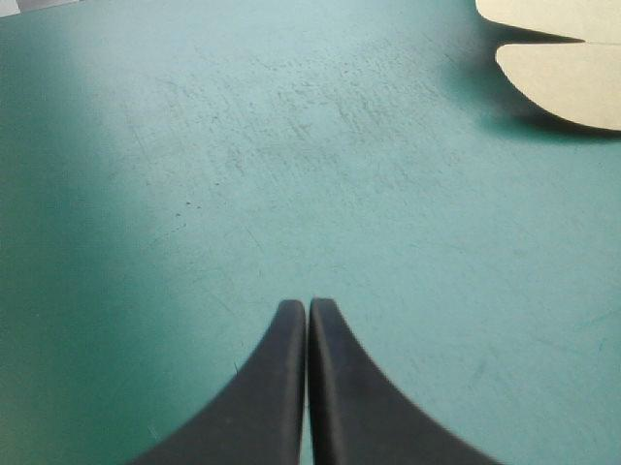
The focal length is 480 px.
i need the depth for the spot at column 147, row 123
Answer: 468 mm
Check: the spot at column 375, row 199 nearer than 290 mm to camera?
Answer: no
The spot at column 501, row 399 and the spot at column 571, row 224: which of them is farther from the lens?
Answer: the spot at column 571, row 224
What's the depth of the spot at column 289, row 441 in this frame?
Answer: 63 mm
